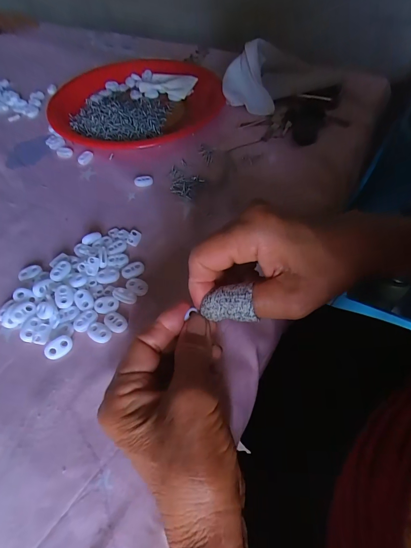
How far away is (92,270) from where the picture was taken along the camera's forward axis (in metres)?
0.31

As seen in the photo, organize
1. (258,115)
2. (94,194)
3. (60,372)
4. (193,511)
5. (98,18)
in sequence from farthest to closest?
(98,18) > (258,115) > (94,194) > (60,372) > (193,511)

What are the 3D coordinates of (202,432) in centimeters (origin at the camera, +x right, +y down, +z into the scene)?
(-0.2, 8.0, 16.1)

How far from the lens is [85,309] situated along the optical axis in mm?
288

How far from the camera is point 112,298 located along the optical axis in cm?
29.0

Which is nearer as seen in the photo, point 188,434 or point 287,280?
point 188,434

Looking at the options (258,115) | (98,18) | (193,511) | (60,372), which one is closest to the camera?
(193,511)

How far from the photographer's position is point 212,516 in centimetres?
14.8

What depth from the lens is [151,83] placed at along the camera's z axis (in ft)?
1.67

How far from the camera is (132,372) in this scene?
0.19 metres

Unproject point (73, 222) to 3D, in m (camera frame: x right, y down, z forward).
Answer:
(-0.149, -0.058, 0.360)

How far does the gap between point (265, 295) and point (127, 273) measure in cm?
15.8

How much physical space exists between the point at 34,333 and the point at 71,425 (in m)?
0.09

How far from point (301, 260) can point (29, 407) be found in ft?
0.74

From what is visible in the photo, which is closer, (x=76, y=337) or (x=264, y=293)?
(x=264, y=293)

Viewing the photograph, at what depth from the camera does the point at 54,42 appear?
0.65 meters

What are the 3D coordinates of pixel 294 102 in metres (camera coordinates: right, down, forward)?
(0.130, -0.251, 0.469)

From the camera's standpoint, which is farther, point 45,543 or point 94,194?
point 94,194

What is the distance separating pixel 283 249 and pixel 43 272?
240mm

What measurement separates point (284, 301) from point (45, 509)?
202 millimetres

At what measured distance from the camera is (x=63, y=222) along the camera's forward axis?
1.186ft

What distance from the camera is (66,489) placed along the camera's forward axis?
211mm

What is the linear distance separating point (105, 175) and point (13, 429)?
11.56 inches
